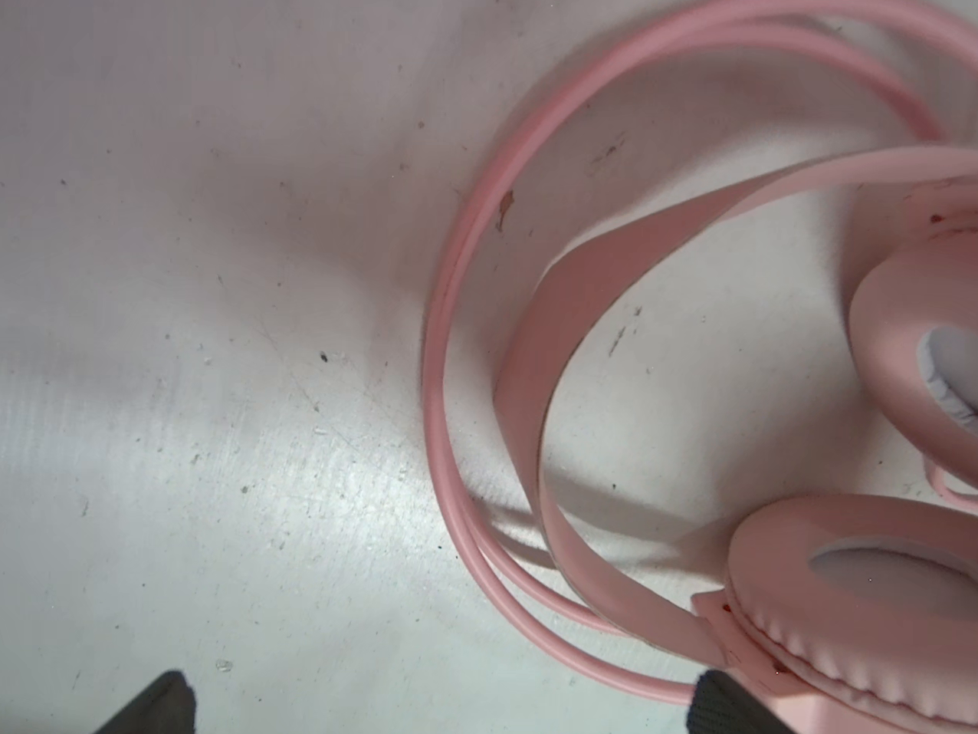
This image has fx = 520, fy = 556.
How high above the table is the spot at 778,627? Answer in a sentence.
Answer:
It's 5.2cm up.
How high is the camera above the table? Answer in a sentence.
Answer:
The camera is at 15.3cm.
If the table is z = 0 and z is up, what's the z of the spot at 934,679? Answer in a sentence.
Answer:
It's 8.1cm up.
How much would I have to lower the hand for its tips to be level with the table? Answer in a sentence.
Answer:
I'd estimate 8.2cm.
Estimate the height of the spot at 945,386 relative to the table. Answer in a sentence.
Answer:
Its height is 2.2cm.
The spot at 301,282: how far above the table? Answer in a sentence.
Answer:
Its height is 0.0cm.
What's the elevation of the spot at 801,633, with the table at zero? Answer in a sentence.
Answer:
It's 5.8cm up.
